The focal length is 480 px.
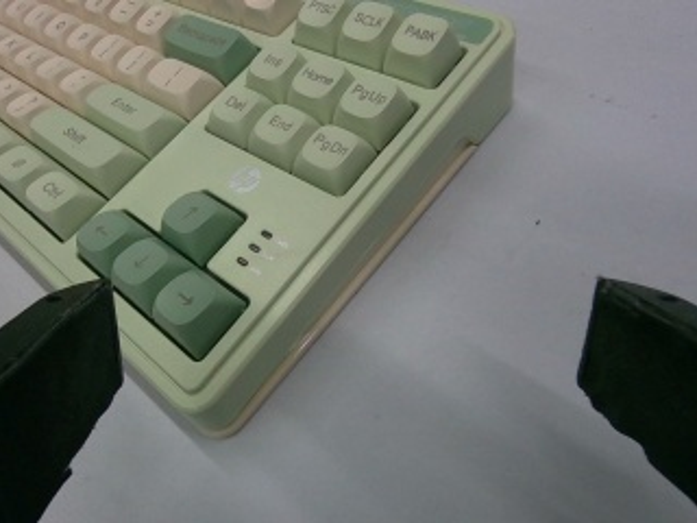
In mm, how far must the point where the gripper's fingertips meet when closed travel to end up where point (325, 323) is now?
24

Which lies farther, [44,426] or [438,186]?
[438,186]

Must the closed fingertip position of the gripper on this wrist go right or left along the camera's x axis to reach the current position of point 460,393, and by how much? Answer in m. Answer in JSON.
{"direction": "right", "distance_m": 0.030}

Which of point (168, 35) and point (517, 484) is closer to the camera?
point (517, 484)

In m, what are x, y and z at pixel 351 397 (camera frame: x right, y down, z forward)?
(0.001, 0.036, 0.125)

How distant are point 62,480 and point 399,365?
83 millimetres

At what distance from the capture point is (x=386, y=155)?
133 millimetres

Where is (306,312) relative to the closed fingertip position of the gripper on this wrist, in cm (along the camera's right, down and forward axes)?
(-0.9, 0.7, 1.2)

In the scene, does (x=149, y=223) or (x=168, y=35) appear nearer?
(x=149, y=223)

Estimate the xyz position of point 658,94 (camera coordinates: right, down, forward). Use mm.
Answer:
(105, -57, 171)

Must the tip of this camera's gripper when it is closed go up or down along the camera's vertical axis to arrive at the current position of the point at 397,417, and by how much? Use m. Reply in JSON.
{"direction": "down", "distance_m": 0.033}

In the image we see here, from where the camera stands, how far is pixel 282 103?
0.488 feet

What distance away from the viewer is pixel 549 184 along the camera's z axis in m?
0.155

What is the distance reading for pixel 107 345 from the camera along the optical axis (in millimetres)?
80

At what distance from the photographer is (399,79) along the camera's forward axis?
0.482 ft

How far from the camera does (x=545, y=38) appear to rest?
0.640ft

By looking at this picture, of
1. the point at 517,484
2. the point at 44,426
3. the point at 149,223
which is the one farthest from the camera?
the point at 149,223

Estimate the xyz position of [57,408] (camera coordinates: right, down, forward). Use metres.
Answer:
(-0.043, 0.022, 0.066)

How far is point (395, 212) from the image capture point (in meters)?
0.139

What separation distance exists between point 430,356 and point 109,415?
91 millimetres

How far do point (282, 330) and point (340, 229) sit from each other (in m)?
0.030

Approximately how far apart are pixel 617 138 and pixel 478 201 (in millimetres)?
52

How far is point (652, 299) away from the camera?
7.7cm

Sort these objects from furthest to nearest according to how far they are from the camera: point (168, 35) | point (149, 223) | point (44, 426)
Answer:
point (168, 35)
point (149, 223)
point (44, 426)

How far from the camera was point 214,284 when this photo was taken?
0.382 feet

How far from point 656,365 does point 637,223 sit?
0.083 meters

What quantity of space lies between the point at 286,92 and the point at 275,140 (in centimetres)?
2.1
